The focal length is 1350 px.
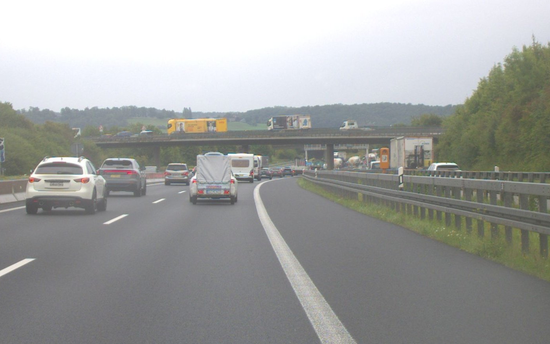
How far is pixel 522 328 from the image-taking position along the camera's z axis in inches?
491

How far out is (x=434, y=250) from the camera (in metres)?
23.1

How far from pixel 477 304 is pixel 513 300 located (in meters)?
0.76

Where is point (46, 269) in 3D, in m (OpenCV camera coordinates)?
(-3.17, 1.34, 18.60)

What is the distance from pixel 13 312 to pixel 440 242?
532 inches

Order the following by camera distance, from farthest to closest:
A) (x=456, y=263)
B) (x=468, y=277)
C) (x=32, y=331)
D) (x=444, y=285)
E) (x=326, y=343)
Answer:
1. (x=456, y=263)
2. (x=468, y=277)
3. (x=444, y=285)
4. (x=32, y=331)
5. (x=326, y=343)

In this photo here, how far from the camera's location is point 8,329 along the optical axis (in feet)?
39.5

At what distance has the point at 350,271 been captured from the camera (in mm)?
18751

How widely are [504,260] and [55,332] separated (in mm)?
11065

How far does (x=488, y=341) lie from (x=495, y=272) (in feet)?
23.4

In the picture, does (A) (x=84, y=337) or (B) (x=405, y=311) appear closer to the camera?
(A) (x=84, y=337)

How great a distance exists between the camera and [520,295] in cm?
1556

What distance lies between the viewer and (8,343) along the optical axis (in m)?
11.2

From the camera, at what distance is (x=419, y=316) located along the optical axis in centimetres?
1343

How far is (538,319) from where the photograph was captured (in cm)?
1320

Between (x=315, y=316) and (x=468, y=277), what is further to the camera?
(x=468, y=277)

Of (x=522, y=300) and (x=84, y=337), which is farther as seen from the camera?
(x=522, y=300)

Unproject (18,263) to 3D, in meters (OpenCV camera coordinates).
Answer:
(-3.70, 1.32, 19.28)

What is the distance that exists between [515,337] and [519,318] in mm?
1311

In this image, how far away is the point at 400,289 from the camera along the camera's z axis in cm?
1600

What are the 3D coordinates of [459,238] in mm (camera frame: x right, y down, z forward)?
(3533, 1258, 25951)

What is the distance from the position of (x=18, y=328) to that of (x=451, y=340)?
393 cm

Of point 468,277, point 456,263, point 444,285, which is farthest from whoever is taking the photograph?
point 456,263
